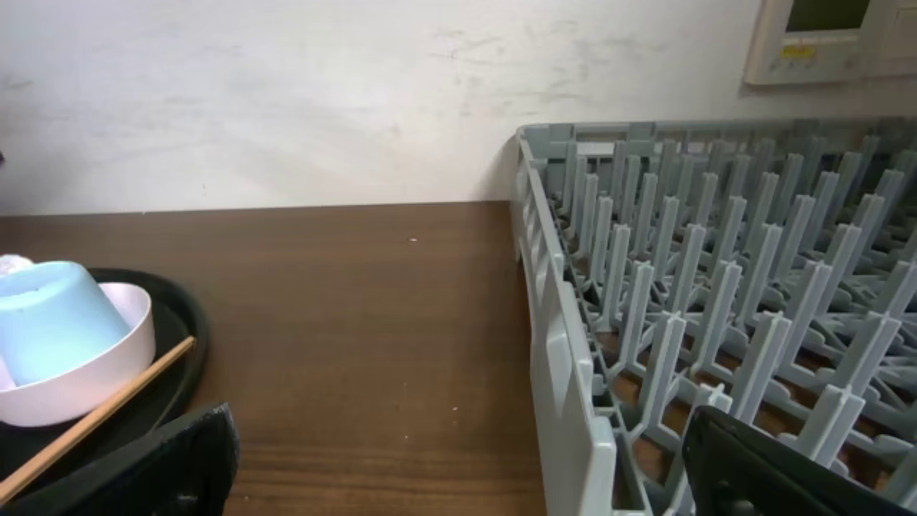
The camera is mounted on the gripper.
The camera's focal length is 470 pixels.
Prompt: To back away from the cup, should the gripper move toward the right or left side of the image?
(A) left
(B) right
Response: (B)

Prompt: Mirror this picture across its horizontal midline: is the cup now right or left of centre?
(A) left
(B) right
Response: (A)

